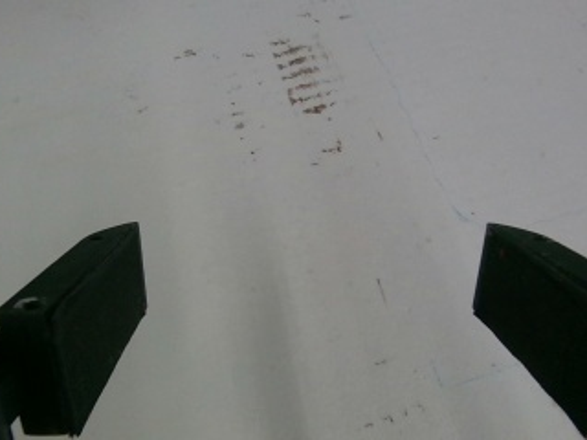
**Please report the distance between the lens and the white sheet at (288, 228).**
Roughly 24.4 cm

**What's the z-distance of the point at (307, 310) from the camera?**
Roughly 22.6 cm

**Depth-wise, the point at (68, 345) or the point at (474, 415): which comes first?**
The point at (68, 345)

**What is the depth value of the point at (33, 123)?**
Roughly 25.7 cm

